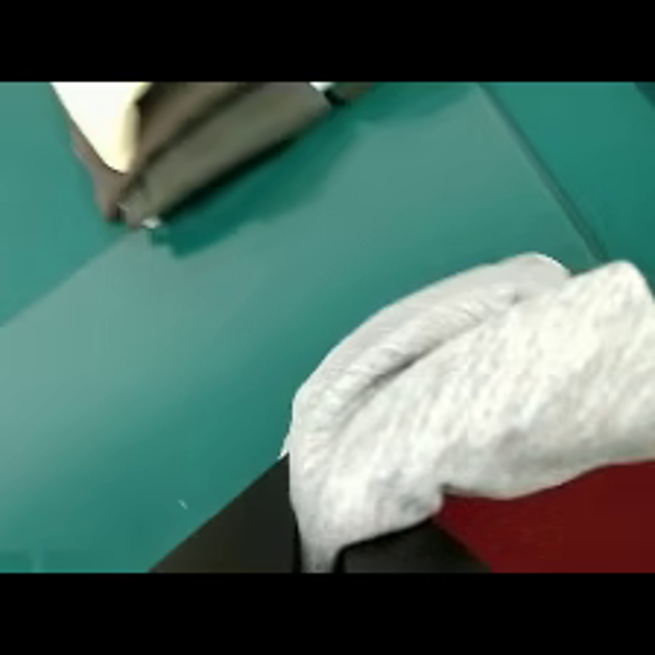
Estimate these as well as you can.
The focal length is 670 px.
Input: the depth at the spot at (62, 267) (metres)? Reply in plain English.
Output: The camera sees the spot at (62, 267) at a depth of 0.577 m.
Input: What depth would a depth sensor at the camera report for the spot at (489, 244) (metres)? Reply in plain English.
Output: Relative to the camera, the spot at (489, 244) sits at a depth of 0.482 m.
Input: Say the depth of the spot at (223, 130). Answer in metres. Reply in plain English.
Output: In this image, the depth of the spot at (223, 130) is roughly 0.528 m.
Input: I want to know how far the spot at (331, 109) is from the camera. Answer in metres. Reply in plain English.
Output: Looking through the camera, the spot at (331, 109) is about 0.558 m away.
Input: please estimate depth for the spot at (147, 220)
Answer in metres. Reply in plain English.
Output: From the lens, the spot at (147, 220) is about 0.570 m away.
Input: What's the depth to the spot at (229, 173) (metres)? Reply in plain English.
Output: The camera depth at the spot at (229, 173) is 0.568 m.
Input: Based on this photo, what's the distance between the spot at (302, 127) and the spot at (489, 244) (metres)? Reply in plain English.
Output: As the crow flies, the spot at (302, 127) to the spot at (489, 244) is 0.186 m.
